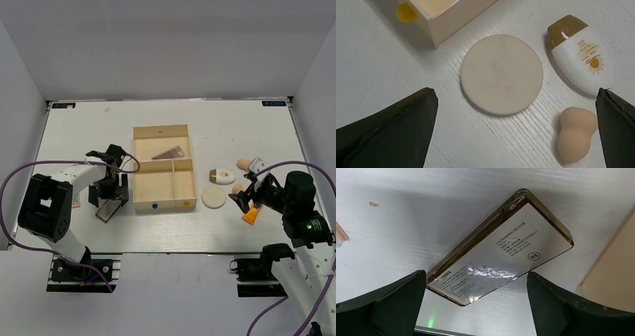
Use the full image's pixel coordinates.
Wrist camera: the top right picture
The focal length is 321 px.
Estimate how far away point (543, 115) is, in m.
0.345
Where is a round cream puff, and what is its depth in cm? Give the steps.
Pixel: (501, 74)
Edges: (467, 52), (536, 97)
Apparent size = √((536 − 467)² + (97 − 52)²) = 82 px
Actual size ≈ 8.7 cm
Distance = focal length × actual size / apparent size = 321 × 8.7 / 82 = 34.1 cm
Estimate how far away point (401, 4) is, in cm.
31.1
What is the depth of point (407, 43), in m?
0.341
